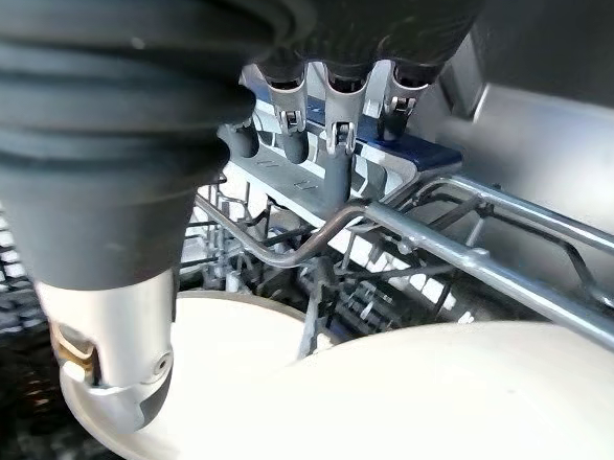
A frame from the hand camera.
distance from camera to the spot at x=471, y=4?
7.0 cm

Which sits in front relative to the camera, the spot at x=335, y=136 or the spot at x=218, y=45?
the spot at x=218, y=45

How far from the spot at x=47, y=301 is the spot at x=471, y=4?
10.8 cm

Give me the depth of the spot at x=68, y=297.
6.8 cm

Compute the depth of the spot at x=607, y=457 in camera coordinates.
8.1 cm

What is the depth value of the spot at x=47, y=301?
7.0 cm

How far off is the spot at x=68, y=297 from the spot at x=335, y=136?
10.6 cm

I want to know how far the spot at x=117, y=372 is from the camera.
8.6 cm

